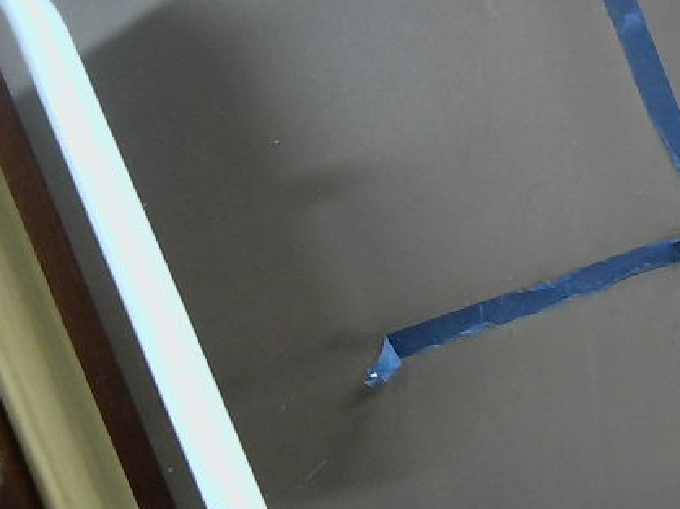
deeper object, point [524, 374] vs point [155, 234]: Point [155, 234]
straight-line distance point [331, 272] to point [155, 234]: 7.3 centimetres
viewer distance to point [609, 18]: 24.9 centimetres
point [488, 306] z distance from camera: 26.2 centimetres
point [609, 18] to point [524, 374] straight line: 12.6 centimetres
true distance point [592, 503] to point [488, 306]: 7.6 centimetres
